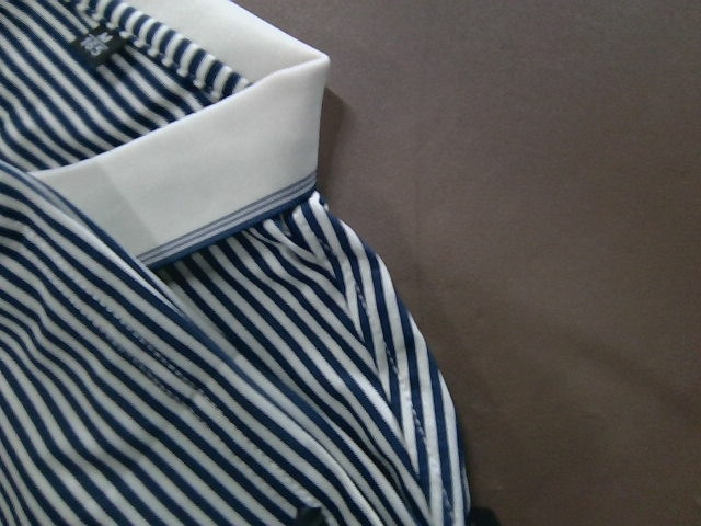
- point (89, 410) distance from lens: 151 millimeters
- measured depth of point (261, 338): 155 millimeters
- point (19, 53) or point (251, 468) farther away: point (19, 53)
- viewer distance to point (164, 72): 164 millimeters
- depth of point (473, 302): 153 millimeters
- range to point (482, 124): 159 millimeters
